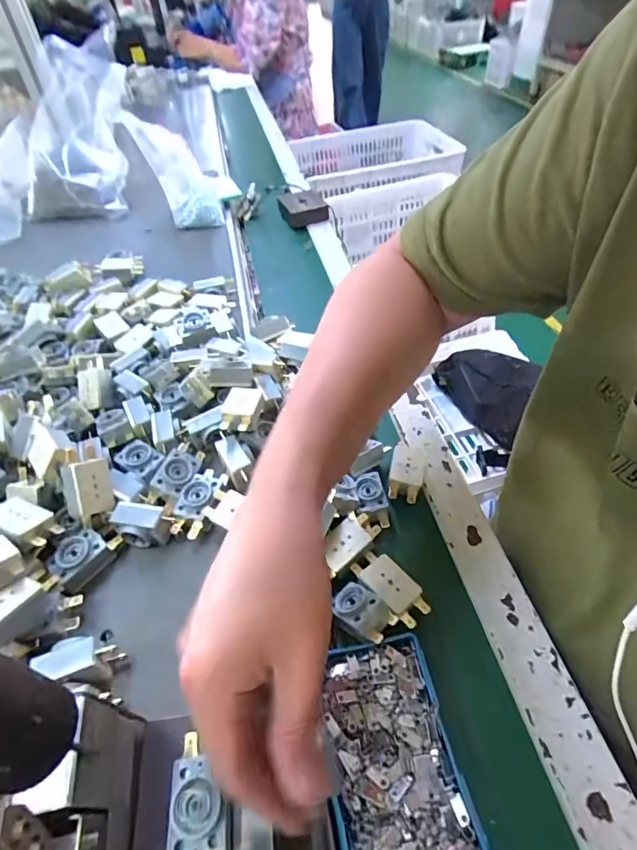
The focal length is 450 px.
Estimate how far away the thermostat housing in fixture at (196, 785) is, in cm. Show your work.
Endpoints: (195, 731), (195, 849)
Physical size ≈ 5.6 cm
Size in pixels = 849 − 731 = 118 px
Distance = focal length × physical size / size in pixels = 450 × 5.6 / 118 = 21.4 cm
